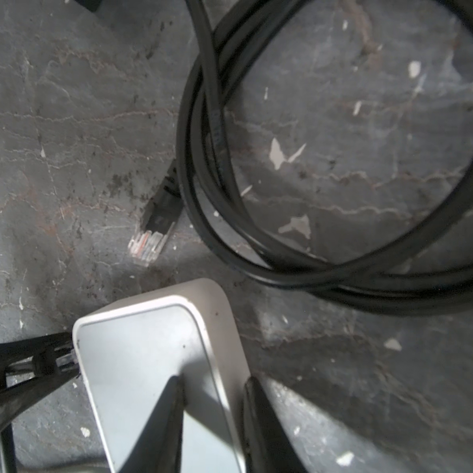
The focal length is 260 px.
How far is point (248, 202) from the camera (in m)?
0.099
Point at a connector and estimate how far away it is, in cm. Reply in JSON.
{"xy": [163, 209], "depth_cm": 10.4}
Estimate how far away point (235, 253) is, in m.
0.084
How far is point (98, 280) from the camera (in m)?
0.138
